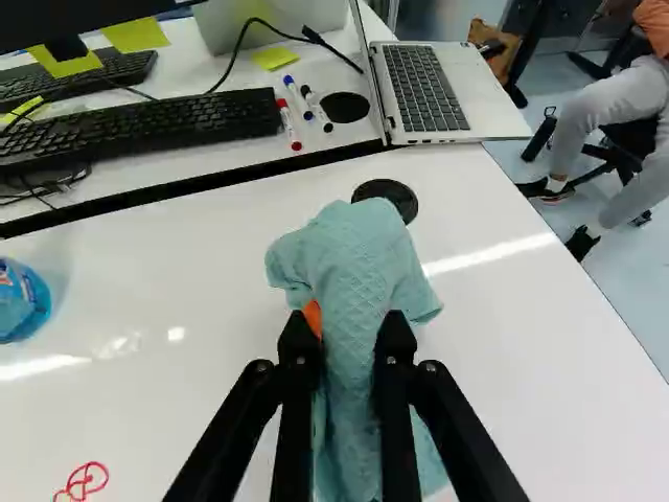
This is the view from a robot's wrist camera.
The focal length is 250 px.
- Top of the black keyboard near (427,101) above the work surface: 1.8 centimetres
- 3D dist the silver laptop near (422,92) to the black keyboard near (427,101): 2.7 centimetres
